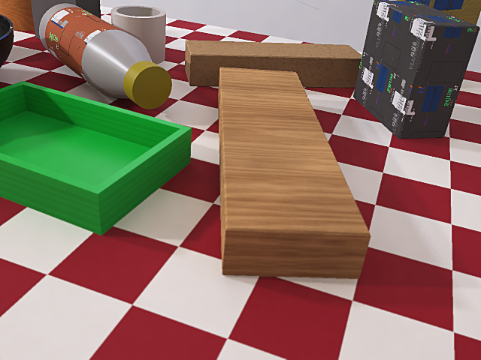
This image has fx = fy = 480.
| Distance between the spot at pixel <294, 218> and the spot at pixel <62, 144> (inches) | 6.2in |
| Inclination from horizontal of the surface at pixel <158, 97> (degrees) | 90 degrees |
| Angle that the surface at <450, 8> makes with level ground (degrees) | 90 degrees |
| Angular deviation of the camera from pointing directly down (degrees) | 59 degrees |
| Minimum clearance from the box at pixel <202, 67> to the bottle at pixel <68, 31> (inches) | 1.4in |
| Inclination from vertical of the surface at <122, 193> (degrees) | 0 degrees |
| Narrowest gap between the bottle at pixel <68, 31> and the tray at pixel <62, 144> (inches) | 1.0in |
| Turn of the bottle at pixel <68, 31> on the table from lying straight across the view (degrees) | 52 degrees |
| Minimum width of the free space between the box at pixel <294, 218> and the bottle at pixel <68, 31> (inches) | 1.3in |
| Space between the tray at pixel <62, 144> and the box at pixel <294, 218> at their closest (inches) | 0.7in |
